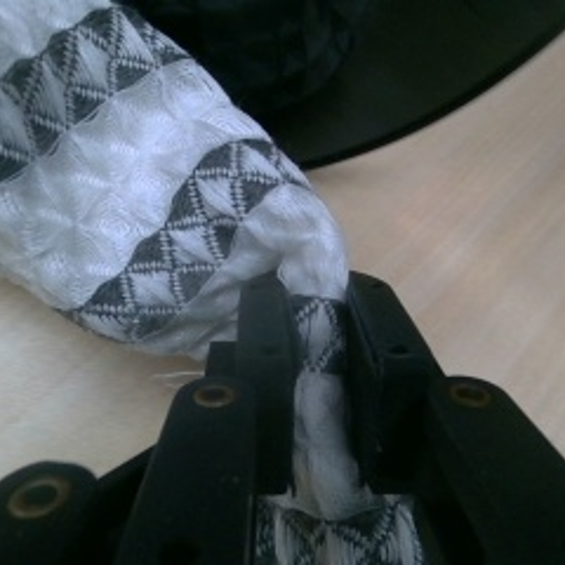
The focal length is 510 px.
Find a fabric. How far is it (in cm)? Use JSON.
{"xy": [78, 170], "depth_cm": 7.8}
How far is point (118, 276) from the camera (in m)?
0.08
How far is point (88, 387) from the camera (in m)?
0.12
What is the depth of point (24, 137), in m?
0.07
